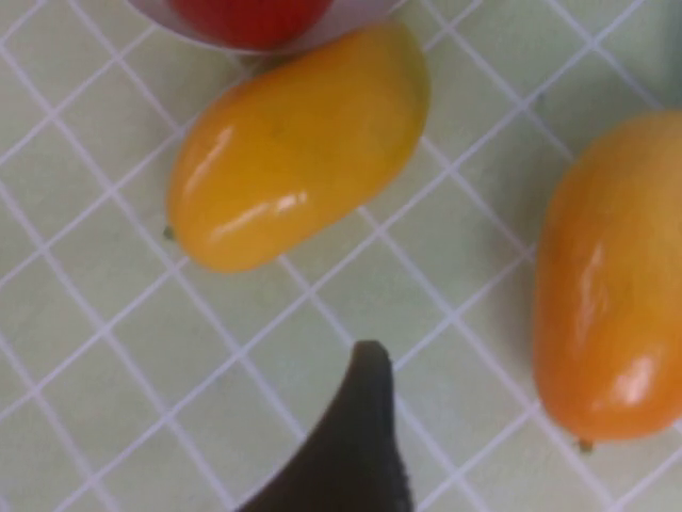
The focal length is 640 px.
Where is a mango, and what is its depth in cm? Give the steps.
Pixel: (607, 287)
Endpoints: (607, 132), (607, 440)
Size in the image = 440 - 132 = 308 px
True size: about 10.7 cm
Depth = focal length * true size / size in the image = 640 * 10.7 / 308 = 22.2 cm
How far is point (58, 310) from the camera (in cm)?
28.6
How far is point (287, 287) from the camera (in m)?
0.279
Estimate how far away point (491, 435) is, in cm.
26.2
